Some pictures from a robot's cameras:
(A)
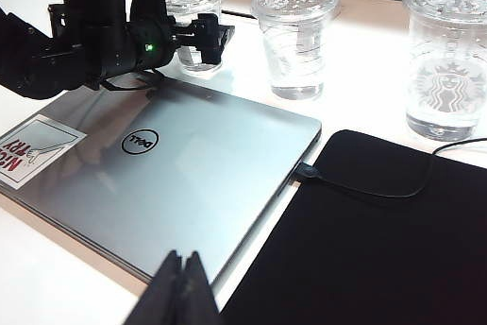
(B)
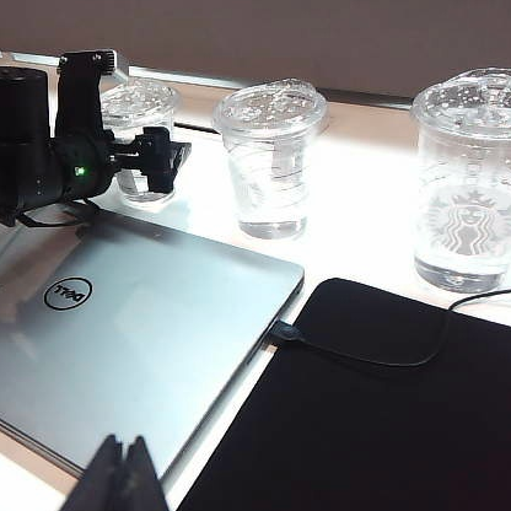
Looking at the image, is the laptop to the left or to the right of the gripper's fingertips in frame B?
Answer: left
